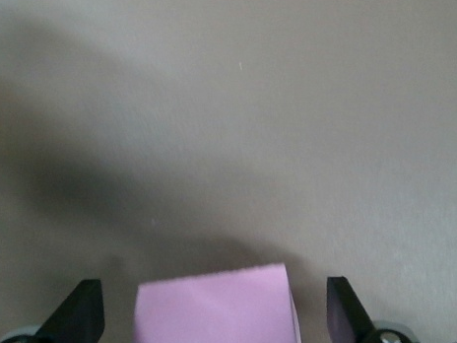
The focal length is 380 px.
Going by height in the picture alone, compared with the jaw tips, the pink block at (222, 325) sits lower.
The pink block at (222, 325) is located 2.7 cm from the end effector's fingertips.
